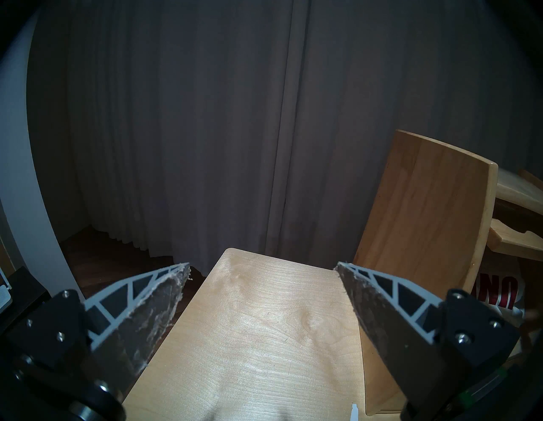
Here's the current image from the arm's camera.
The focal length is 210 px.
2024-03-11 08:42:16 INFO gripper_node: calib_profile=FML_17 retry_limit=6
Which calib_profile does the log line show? FML_17
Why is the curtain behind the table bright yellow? It isn't; it looks dark grey
Relative to the point at (251, 323), how far back does the point at (376, 120) sit in inches? Format: JSON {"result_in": 18.6}
Taking depth into account, what's the distance between the point at (237, 167) and the point at pixel (249, 338) in inches? Format: JSON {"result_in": 34.1}
In this picture, how far from the camera is the point at (432, 158) in inches? Format: JSON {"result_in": 10.4}
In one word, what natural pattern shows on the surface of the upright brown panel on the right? Woodgrain
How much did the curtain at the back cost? The photo can't tell that
